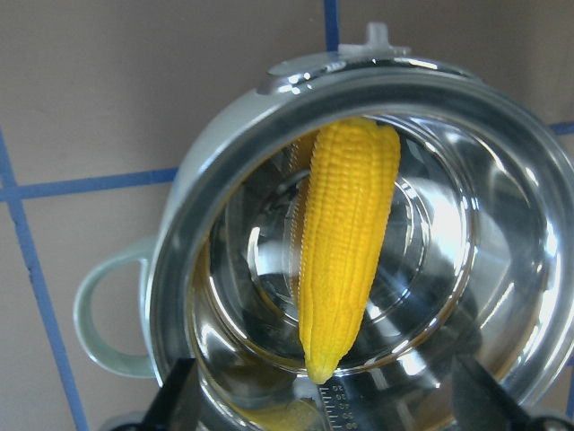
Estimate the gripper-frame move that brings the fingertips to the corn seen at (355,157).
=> right 24 millimetres / up 82 millimetres / forward 74 millimetres
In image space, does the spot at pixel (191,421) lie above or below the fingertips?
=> below
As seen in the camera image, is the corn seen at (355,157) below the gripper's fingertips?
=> no
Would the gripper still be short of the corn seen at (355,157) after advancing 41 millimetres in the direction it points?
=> yes
